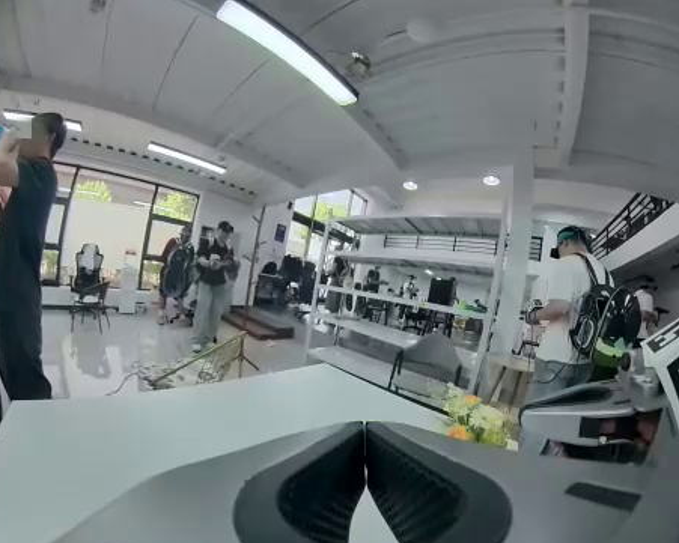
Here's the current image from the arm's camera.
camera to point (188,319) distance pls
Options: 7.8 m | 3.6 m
3.6 m
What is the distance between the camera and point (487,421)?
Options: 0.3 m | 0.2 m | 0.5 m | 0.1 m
0.3 m
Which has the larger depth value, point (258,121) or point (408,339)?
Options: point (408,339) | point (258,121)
point (258,121)
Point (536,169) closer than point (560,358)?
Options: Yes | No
No
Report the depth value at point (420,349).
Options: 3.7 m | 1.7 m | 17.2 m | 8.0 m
1.7 m
